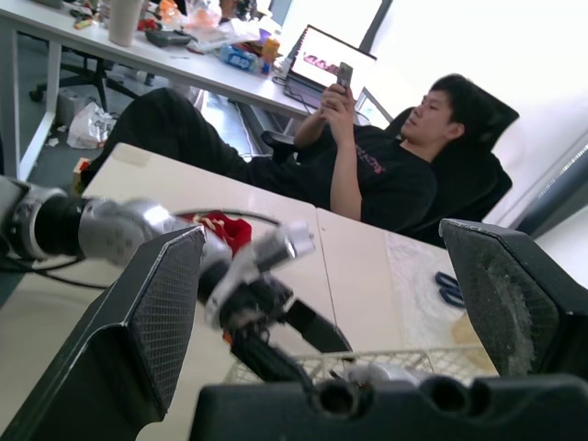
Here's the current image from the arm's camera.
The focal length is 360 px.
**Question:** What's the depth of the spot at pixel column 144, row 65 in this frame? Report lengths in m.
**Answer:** 1.034 m

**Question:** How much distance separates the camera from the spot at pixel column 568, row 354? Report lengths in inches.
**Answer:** 2.4 in

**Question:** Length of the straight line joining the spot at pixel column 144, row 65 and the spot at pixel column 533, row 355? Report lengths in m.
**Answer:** 1.184 m

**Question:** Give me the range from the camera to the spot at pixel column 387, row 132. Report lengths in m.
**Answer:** 1.236 m

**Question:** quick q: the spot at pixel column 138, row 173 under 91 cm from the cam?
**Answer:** yes

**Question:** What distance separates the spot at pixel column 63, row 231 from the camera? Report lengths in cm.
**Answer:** 31.8 cm

